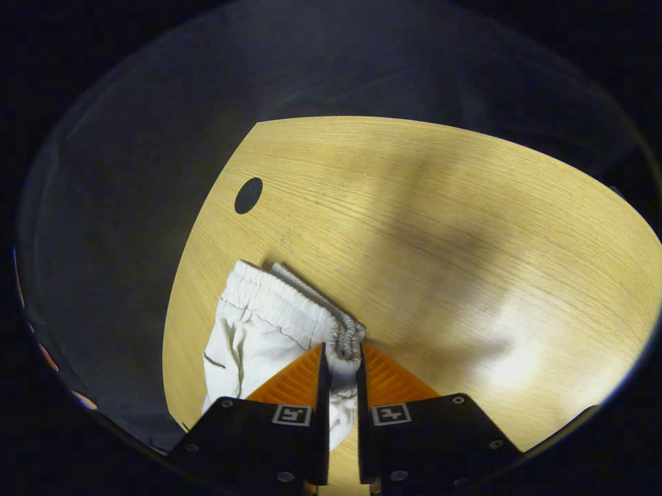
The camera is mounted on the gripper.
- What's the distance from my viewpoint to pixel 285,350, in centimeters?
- Estimated at 15.4 cm.
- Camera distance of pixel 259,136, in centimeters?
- Close to 33.2 cm.
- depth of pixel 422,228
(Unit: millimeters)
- 144 mm, roughly.
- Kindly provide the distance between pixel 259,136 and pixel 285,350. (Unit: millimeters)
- Estimated: 374 mm.
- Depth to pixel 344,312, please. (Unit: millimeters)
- 153 mm from the camera.
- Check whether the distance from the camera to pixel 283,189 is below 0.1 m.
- No.
